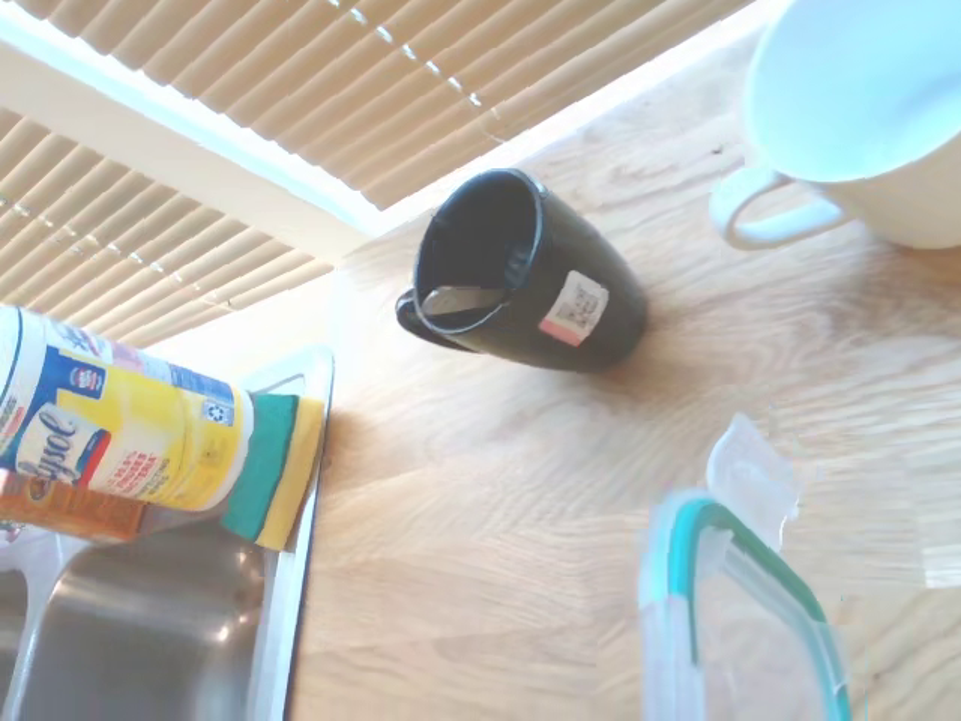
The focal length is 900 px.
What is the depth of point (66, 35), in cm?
59.3
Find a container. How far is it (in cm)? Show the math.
Location: (101, 416)
Edge pixels: (93, 488), (132, 348)
Size in the image = √((132 - 93)² + (488 - 348)²) = 145 px
Real size ≈ 10.0 cm
Depth = focal length × real size / size in the image = 900 × 10.0 / 145 = 62.1 cm
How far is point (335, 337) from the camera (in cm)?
66.0
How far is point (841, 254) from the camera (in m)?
0.397
